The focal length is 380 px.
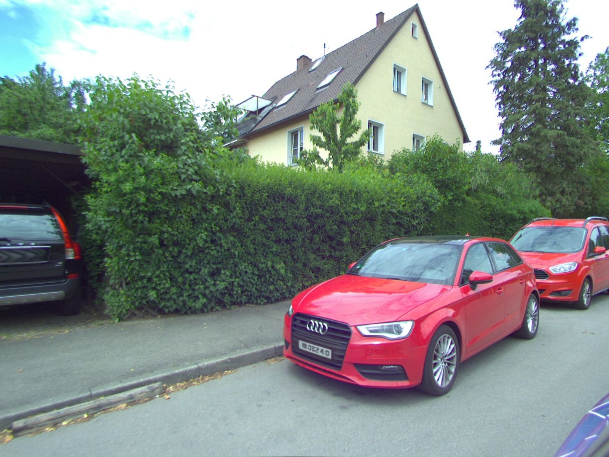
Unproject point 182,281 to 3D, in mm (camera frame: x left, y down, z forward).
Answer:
(1849, 765, 5675)

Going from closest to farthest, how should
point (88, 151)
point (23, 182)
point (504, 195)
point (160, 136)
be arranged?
point (88, 151)
point (160, 136)
point (23, 182)
point (504, 195)

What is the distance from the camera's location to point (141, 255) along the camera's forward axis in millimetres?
5330

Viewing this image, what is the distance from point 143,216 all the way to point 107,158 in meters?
0.94

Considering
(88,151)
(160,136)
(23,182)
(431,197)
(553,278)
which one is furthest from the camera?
(431,197)

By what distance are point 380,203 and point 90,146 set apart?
18.8ft

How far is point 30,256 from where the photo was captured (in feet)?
16.6

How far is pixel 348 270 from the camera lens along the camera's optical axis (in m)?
5.01

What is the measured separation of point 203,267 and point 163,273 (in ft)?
1.92

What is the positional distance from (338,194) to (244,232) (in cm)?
212

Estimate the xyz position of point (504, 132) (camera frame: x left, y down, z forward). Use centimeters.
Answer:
(-917, -425, 1752)

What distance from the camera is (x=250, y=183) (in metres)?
6.23

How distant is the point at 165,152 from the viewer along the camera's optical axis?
18.3 feet

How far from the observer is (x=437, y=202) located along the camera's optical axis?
9.79 meters

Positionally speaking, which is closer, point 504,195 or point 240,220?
point 240,220

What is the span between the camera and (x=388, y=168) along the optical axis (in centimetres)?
892

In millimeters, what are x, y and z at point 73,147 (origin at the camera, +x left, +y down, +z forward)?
(3501, -1181, 5638)

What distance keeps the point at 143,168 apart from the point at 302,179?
2725mm

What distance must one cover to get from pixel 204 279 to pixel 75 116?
3.11 metres

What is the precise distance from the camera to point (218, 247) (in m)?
5.96

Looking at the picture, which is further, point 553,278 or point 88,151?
point 553,278

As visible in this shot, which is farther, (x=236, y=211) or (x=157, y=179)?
(x=236, y=211)

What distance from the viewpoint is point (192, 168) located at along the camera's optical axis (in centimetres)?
553
